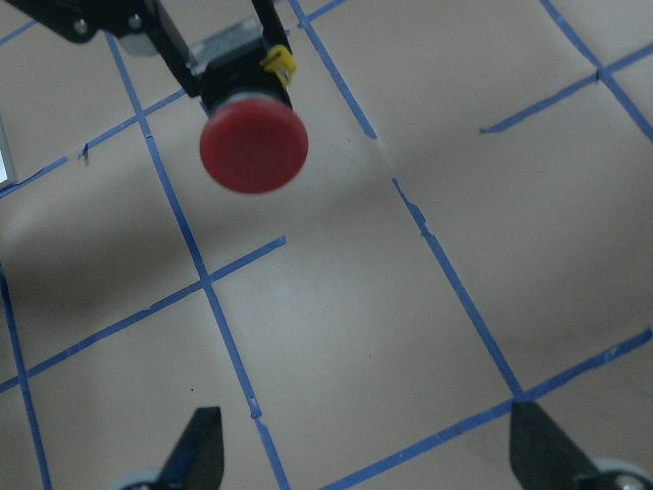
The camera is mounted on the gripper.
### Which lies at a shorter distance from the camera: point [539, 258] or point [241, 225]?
Between point [539, 258] and point [241, 225], the lens is nearest to point [539, 258].

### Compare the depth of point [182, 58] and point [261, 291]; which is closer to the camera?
Between point [261, 291] and point [182, 58], the nearer to the camera turns out to be point [182, 58].

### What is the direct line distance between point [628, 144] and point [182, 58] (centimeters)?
Between point [628, 144] and point [182, 58], the distance is 44.4cm.

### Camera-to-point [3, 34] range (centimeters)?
From where the picture was taken, point [3, 34] is about 69.1cm away.

